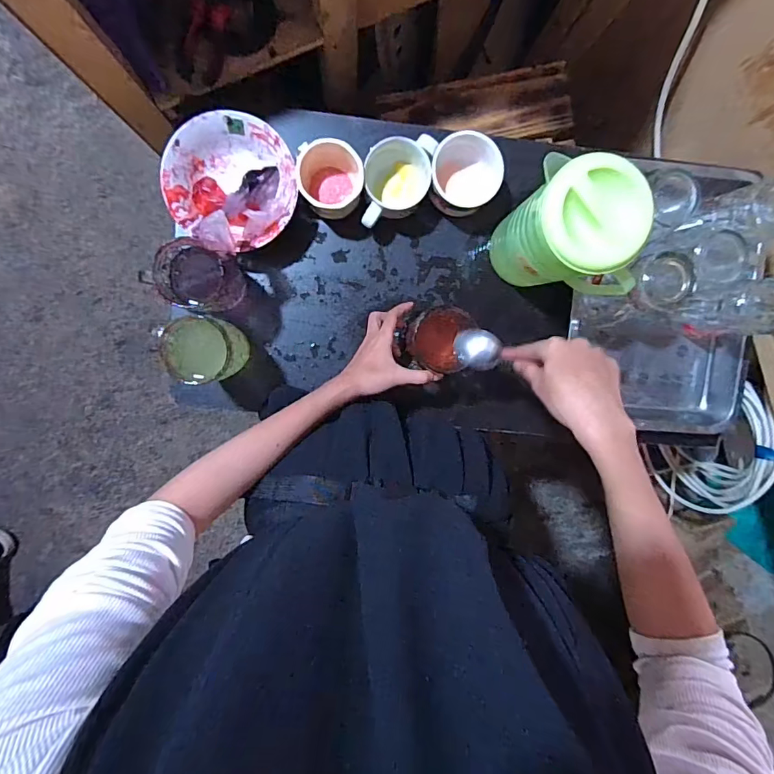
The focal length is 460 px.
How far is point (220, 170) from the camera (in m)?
0.537
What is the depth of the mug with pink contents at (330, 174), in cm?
57.3
